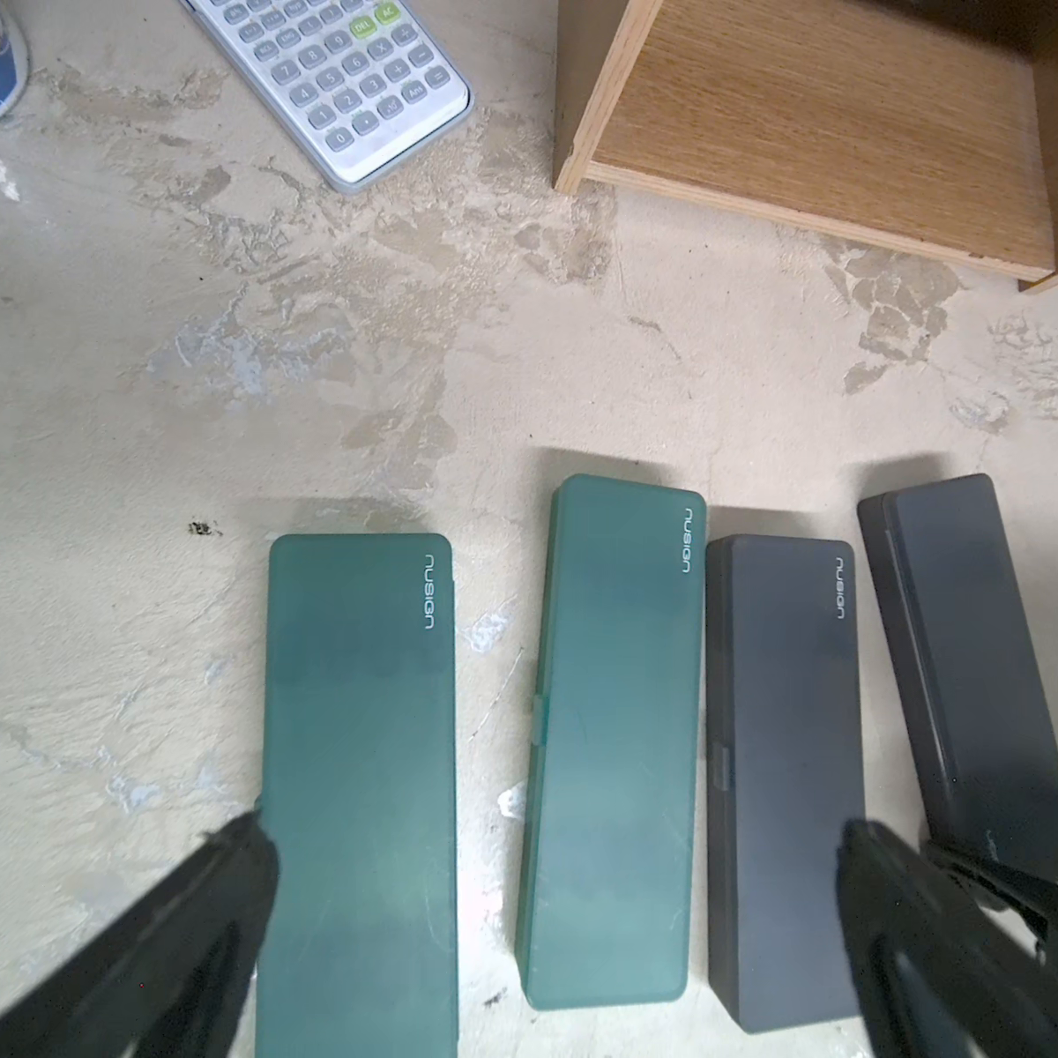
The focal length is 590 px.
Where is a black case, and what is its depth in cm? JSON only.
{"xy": [785, 751], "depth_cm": 26.2}
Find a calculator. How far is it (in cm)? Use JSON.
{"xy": [344, 63], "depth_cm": 25.7}
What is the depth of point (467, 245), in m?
0.28
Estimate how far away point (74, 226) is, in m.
0.23
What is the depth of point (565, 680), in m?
0.24
